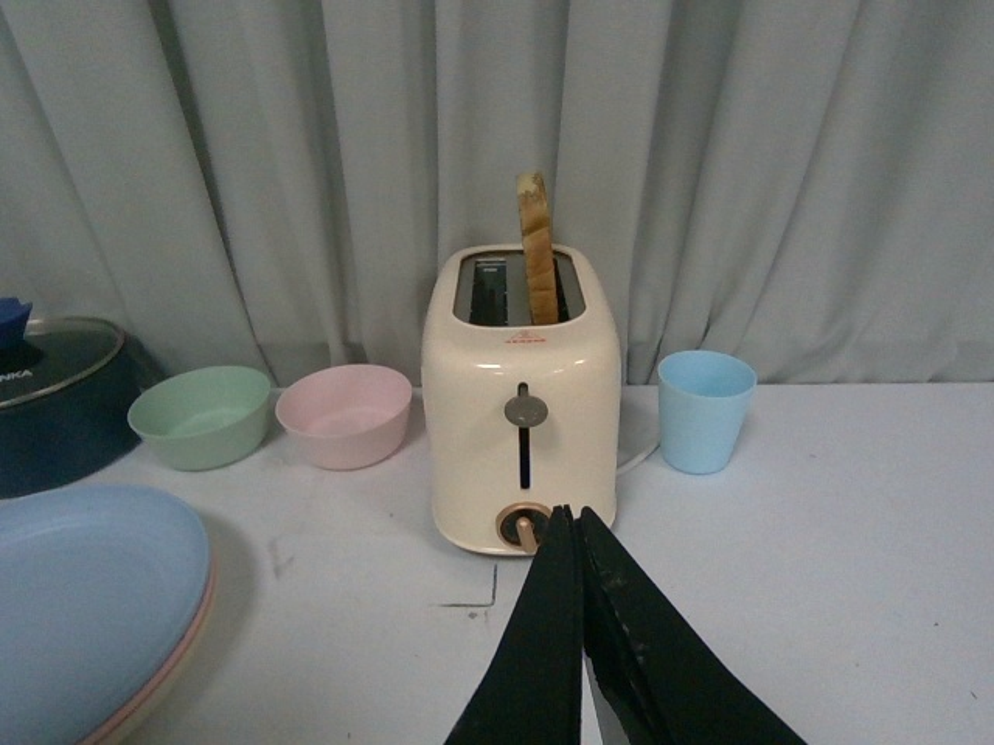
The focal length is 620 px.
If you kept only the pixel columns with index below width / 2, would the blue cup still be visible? no
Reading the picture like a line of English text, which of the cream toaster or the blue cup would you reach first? the cream toaster
